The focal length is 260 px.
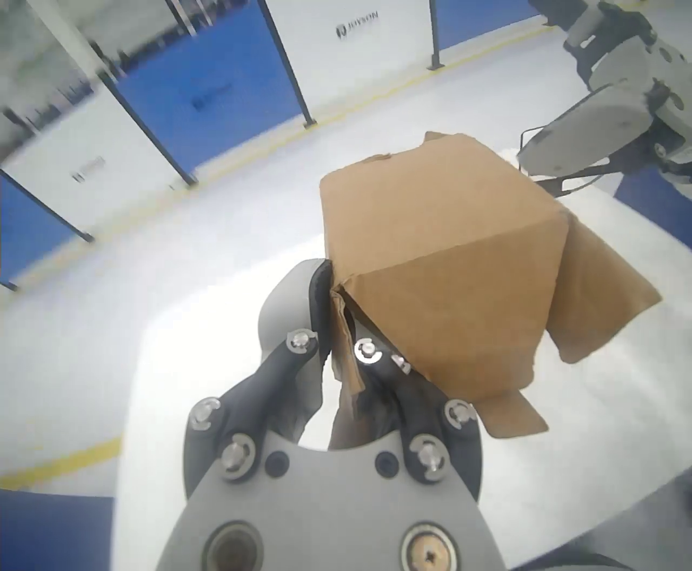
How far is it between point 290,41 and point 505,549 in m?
3.250

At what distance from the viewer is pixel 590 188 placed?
1.480 ft

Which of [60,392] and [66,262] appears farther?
[66,262]

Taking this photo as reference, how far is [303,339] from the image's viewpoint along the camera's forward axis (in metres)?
0.093

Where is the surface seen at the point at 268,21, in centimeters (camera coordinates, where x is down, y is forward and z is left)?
(-228.8, 208.7, 57.7)

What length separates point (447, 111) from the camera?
81.34 inches

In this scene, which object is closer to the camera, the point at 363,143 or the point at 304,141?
the point at 363,143

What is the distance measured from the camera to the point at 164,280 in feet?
6.483

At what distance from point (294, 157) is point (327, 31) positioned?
1.166 meters

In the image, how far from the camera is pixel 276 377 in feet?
0.269

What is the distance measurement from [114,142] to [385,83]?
9.220ft

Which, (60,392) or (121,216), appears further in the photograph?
(121,216)

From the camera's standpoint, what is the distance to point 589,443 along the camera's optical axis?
0.264m

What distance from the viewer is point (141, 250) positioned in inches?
93.96

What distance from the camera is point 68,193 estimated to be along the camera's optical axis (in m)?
2.575

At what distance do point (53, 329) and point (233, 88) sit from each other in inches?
108.55

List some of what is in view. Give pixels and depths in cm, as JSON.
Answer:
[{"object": "brown cardboard carton", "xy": [438, 255], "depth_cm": 9.1}]

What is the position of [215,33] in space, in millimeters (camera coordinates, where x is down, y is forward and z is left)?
(-2164, 2061, 1033)
